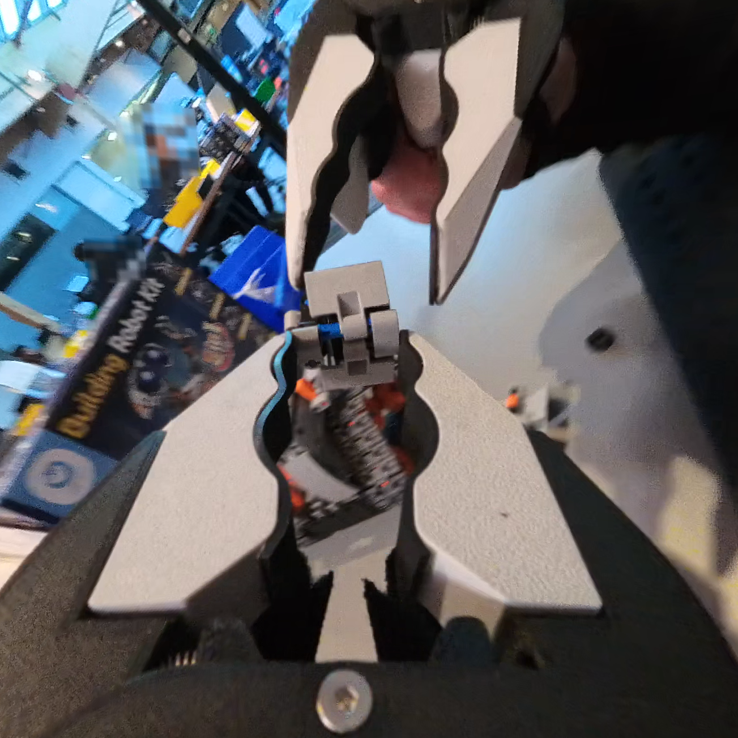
Query: Quick one: depth of point [621, 465] (centimetres)? Round it.
Result: 25
Query: From the camera, how far is the small grey brick assembly at [350, 328] (centimetres)? Round it.
Result: 14
Query: Estimate depth: point [507, 163]. Measure in centimetres. Round it.
Result: 16
Query: what depth is point [640, 720] at
Measure in centimetres. Round it.
Result: 5
Query: Depth of point [523, 572] from the viewer (centimetres)? Round it.
Result: 7
Query: Please tell me the depth of point [456, 81] as seen from the camera. Measure in centimetres. Round it.
Result: 16
Query: Does the gap between the lens and point [499, 239] exceed 24 cm?
Result: yep
